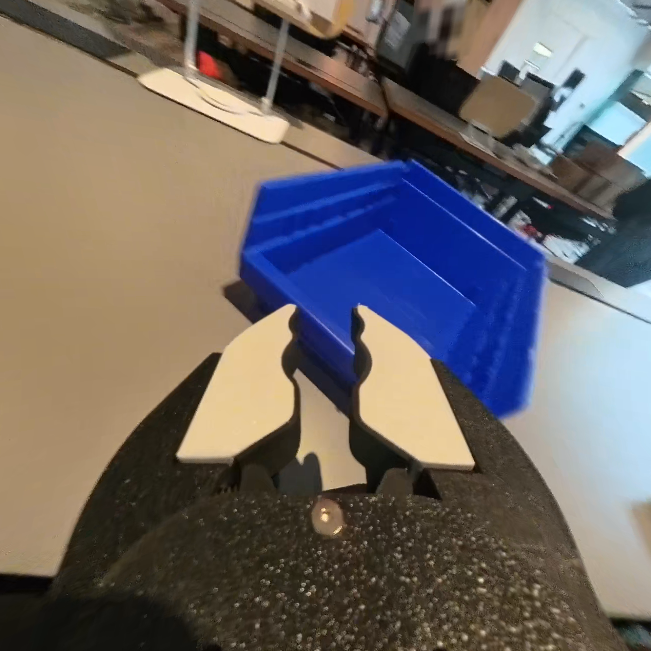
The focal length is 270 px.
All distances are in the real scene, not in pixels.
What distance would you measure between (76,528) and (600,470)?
1.501 ft

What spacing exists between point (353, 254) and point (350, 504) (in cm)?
34.1

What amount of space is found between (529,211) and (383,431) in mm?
2846

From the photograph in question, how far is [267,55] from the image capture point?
1315 mm

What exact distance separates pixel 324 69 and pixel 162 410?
2.039 m

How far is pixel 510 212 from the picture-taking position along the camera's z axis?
2146mm

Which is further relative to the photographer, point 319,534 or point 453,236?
point 453,236

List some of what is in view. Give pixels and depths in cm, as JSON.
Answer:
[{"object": "empty blue bin", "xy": [458, 225], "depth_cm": 37.5}]

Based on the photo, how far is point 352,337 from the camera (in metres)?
0.125

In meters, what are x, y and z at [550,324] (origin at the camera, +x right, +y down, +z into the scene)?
(0.414, -0.001, 0.503)

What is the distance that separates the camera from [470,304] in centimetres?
39.4

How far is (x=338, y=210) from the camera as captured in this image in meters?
0.294

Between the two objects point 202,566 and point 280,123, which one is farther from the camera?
point 280,123

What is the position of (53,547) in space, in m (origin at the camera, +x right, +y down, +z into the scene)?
(-0.127, 0.103, 0.127)

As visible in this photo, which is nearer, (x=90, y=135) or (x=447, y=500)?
(x=447, y=500)

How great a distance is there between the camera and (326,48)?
2551mm

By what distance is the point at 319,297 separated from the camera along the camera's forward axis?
0.949 feet

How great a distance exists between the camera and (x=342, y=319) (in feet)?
0.931
